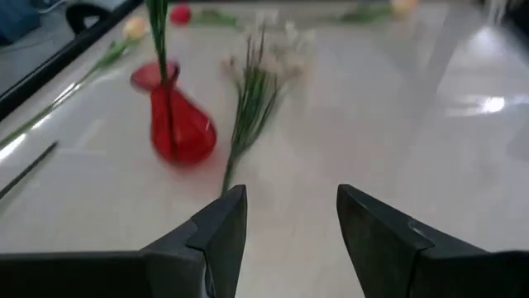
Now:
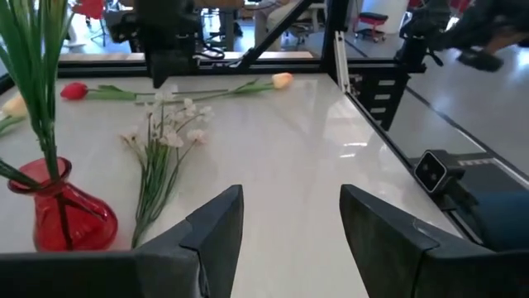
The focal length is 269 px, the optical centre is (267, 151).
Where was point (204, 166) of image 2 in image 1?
[303, 96]
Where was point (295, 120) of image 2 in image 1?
[414, 55]
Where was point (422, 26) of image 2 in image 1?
out of view
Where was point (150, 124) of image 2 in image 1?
[249, 49]
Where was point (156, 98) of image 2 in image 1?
[257, 22]
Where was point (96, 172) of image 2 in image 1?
[197, 91]
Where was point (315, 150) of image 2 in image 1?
[438, 91]
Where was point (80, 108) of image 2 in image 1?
[185, 31]
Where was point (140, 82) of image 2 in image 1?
[240, 7]
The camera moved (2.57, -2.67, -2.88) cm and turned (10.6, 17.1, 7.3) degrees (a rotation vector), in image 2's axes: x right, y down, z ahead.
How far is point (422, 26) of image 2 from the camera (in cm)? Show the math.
In image 1: out of view, so can't triangulate
Depth by eye ≈ 67.4 cm
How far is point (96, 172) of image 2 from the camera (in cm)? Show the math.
In image 1: (197, 91)
Lens distortion: small
With the camera's turn undone = (197, 91) rotated by (-10.6, -17.1, -7.3) degrees = (99, 153)
Shift in y = 153 - 172 = -19 px
Pixels from centre = 153 - 151 = 2 px
Depth = (focal length * move down - pixels from centre * move ahead) / shift = (269 * (-2.67) - 2 * (-2.88)) / (-19) = (-718.23 - (-5.76)) / (-19) = -712.47 / (-19) = 37.5 cm
